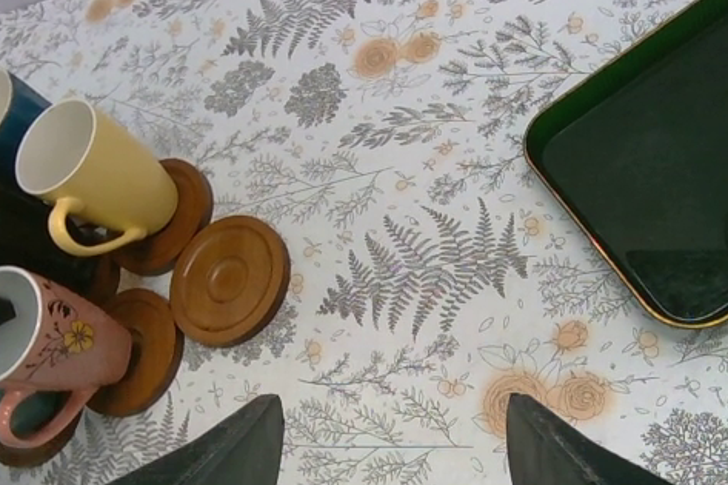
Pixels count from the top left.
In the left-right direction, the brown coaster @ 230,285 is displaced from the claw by 13.5 centimeters left.
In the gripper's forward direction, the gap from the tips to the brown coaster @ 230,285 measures 25.6 centimeters.
